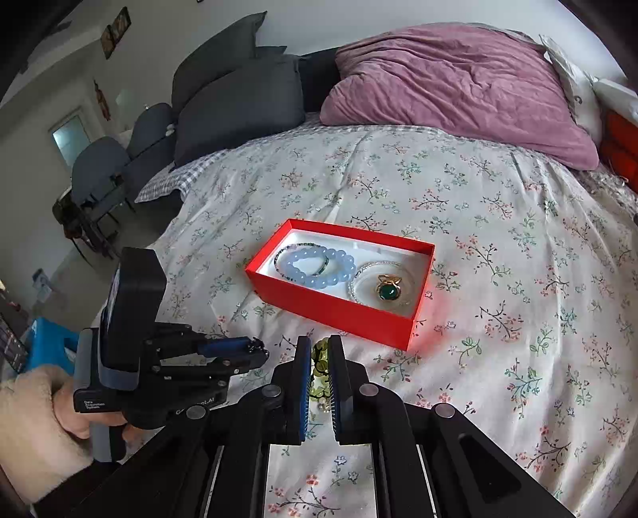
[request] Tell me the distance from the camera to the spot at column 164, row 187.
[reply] It's 796 mm away.
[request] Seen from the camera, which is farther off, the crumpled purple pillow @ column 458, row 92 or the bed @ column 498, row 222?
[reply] Farther: the crumpled purple pillow
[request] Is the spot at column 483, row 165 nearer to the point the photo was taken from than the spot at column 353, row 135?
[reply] Yep.
